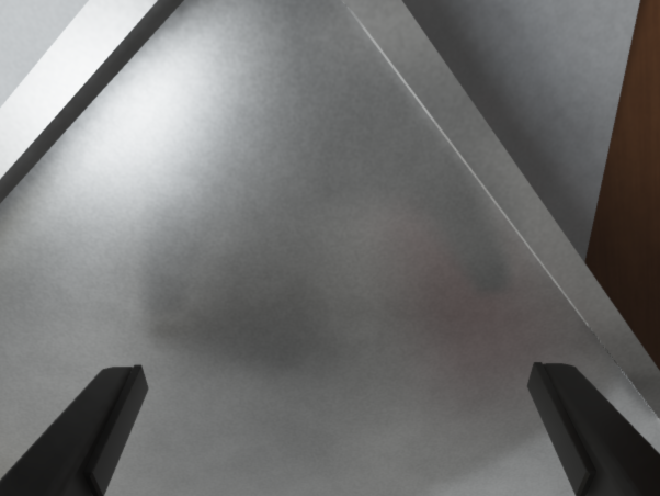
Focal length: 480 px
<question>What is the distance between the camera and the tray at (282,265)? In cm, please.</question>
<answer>Estimated at 10.5 centimetres.</answer>
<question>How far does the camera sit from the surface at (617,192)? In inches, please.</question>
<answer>That's 4.1 inches.</answer>
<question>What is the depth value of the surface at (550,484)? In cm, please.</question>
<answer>About 14.9 centimetres.</answer>
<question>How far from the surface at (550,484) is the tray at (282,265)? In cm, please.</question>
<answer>They're about 11.3 centimetres apart.</answer>
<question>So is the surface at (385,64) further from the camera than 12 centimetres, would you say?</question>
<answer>no</answer>
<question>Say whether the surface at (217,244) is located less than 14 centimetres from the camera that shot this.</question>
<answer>yes</answer>
